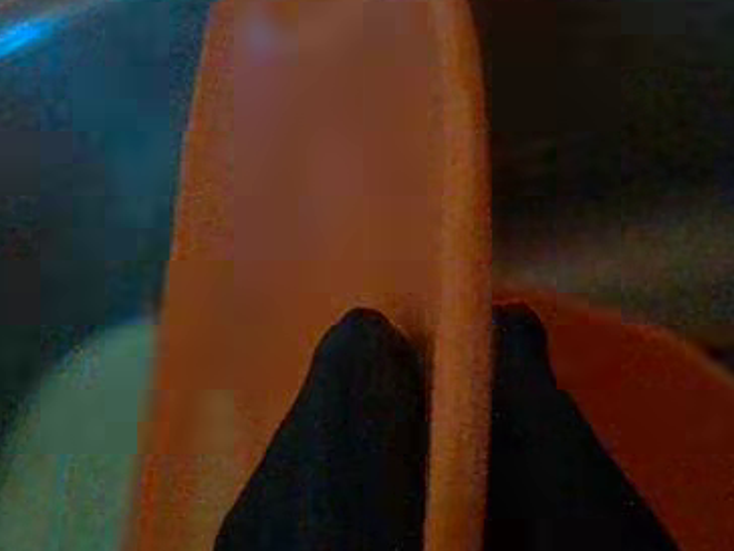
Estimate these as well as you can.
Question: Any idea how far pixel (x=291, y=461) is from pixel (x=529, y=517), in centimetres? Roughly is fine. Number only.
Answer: 2

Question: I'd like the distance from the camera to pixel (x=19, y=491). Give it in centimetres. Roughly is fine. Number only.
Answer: 33

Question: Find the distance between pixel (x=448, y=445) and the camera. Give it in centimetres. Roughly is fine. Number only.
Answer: 7

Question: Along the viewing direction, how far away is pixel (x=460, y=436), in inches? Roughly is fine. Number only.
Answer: 3

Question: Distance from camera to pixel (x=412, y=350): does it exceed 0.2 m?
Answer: no

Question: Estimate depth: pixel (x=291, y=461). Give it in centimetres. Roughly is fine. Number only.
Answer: 7

